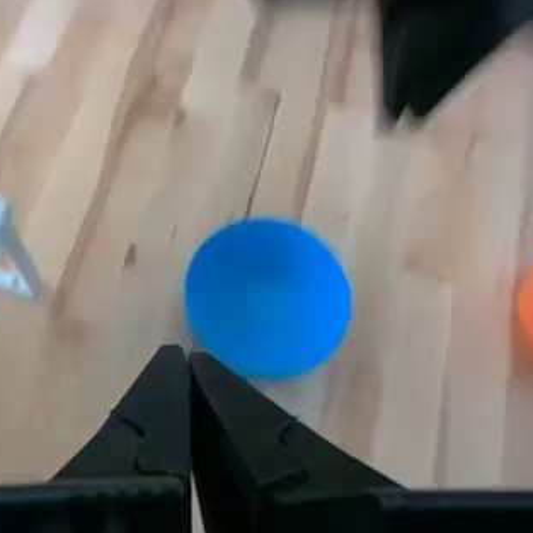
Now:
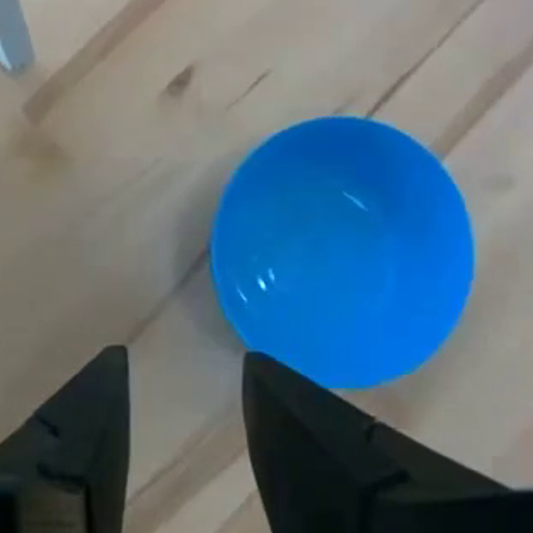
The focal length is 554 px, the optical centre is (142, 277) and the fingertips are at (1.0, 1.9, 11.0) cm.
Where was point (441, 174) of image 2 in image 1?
[302, 234]
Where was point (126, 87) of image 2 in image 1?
[102, 273]
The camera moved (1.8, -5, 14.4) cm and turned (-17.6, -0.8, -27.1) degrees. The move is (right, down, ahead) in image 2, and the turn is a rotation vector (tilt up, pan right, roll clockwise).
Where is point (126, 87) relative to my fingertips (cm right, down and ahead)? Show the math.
Same point in image 1: (102, 273)
Lens distortion: small
With the camera's turn undone = (102, 273) rotated by (17.6, 0.8, 27.1) degrees = (155, 86)
Parallax in x = 155 - 126 = 29 px
Pixels from centre = 155 - 142 = 13 px
Depth = (focal length * move right - pixels from centre * move ahead) / parallax = (554 * 1.8 - 13 * 14.4) / 29 = (997.2 - 187.2) / 29 = 810 / 29 = 27.9 cm
Right of the camera = (x - centre x) * depth / focal length = (126 - 142) * 27.9 / 554 = -0.8 cm
Down from the camera = (y - centre y) * depth / focal length = (87 - 277) * 27.9 / 554 = -9.6 cm
From the fingertips = (right, down, depth) - fingertips = (-0.8, -9.6, 27.9) - (1.0, 1.9, 11.0) = (-1.8, -11.5, 16.9) cm
Is that point where the fingertips would close? no
